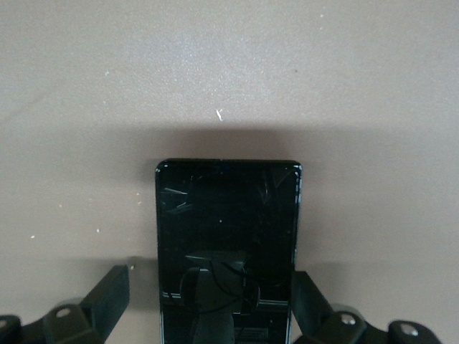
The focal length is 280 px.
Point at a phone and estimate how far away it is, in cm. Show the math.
Position in the image: (226, 213)
Opposite edges: (158, 251), (295, 251)
Size in pixels = 295 − 158 = 137 px
Physical size ≈ 6.9 cm
Distance = focal length × physical size ÷ size in pixels = 280 × 6.9 ÷ 137 = 14.1 cm
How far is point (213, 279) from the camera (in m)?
0.14
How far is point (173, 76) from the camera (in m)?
0.14
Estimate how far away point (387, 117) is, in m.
0.14
